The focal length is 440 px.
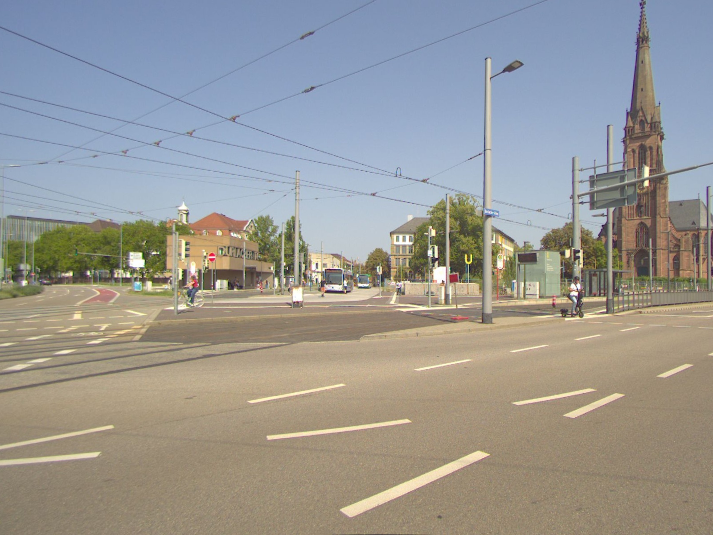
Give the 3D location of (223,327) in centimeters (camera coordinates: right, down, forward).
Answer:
(-415, 182, 1406)

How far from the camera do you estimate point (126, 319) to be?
53.9 ft

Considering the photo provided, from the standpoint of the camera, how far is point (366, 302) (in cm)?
2583

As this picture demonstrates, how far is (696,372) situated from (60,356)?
450 inches

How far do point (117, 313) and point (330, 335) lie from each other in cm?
1170

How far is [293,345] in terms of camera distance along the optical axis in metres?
10.5

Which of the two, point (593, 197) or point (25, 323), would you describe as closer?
point (25, 323)

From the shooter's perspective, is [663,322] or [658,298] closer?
[663,322]

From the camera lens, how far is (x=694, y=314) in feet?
57.3

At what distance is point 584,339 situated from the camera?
10.4 m

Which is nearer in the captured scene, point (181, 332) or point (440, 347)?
point (440, 347)

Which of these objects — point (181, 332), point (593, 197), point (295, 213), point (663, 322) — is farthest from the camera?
point (295, 213)

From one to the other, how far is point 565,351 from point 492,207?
24.5 ft

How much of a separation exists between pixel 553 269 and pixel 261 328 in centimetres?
3360

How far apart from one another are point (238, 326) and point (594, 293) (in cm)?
3678

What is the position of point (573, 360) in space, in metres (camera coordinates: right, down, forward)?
(3.91, 1.62, 7.67)

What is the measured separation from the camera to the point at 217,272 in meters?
67.7

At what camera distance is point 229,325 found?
586 inches

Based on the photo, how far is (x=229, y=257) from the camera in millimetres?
64261

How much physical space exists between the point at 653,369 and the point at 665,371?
0.15 m

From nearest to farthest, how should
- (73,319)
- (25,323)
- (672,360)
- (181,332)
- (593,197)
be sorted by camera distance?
(672,360) < (181,332) < (25,323) < (73,319) < (593,197)

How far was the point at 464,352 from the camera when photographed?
894 cm

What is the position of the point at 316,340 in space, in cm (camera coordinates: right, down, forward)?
(-101, 178, 1125)
